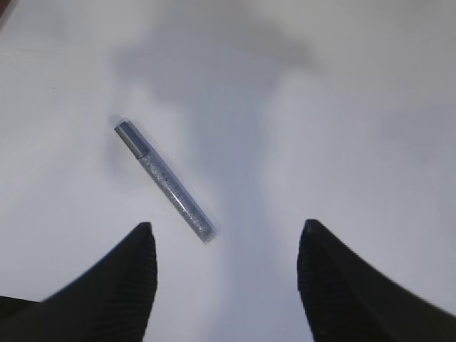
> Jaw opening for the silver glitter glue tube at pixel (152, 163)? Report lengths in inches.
0.7
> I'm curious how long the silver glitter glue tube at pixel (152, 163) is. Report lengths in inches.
5.1
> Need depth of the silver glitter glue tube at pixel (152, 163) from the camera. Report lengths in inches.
11.8
